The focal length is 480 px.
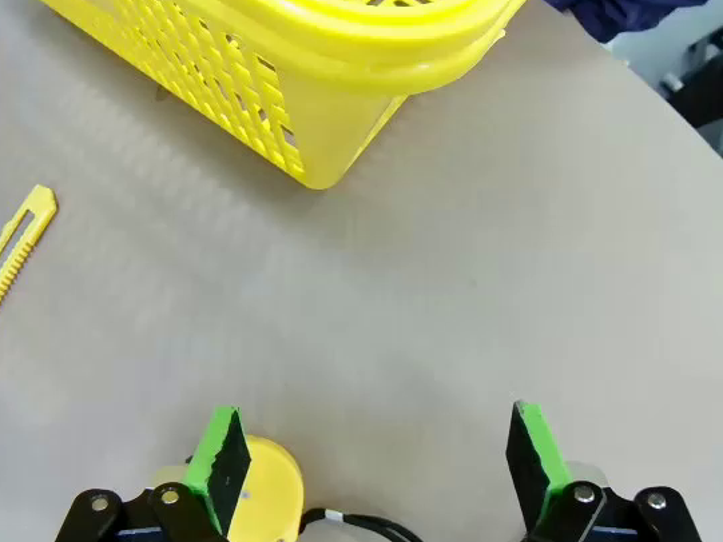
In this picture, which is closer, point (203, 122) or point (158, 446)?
point (158, 446)

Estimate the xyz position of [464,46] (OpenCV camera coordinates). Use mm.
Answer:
(18, -40, 78)

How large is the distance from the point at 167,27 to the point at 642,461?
34.3cm

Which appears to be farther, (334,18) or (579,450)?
(579,450)

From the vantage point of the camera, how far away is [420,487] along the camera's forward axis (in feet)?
0.797

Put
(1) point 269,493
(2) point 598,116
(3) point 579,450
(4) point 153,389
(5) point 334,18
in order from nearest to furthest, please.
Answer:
(5) point 334,18, (1) point 269,493, (4) point 153,389, (3) point 579,450, (2) point 598,116

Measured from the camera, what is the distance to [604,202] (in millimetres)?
286

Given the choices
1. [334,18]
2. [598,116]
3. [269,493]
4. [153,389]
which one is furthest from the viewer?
[598,116]

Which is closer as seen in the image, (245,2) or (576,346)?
(245,2)

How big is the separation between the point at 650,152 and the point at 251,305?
11.31 inches

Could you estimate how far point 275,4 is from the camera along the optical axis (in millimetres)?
70

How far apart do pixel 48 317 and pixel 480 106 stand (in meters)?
0.288

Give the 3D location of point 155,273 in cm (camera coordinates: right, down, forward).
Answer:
(-11.1, 0.1, 24.7)

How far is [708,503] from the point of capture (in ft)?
0.852

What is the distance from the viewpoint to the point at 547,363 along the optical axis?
0.862 ft

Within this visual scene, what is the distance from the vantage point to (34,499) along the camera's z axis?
0.702 feet

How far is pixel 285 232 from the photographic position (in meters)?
0.259

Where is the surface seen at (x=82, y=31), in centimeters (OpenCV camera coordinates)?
(-19.4, -16.5, 26.7)

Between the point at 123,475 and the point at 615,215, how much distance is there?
0.334 metres

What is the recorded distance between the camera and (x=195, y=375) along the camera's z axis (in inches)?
9.46

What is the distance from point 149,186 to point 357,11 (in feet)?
0.720

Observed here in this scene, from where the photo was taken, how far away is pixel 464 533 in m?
0.241
